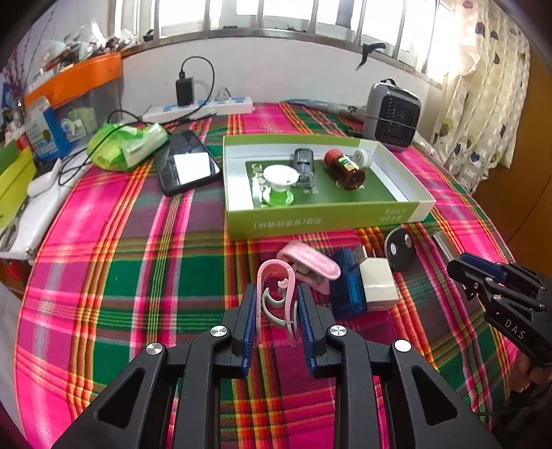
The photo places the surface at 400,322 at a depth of 0.140 metres.
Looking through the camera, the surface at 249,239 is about 0.186 metres away.
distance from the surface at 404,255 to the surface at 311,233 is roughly 0.093 metres
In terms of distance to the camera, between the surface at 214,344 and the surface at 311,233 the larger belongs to the surface at 311,233.
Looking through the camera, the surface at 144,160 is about 0.271 metres away.
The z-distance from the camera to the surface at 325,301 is 0.152 metres.
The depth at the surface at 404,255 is 0.174 metres.
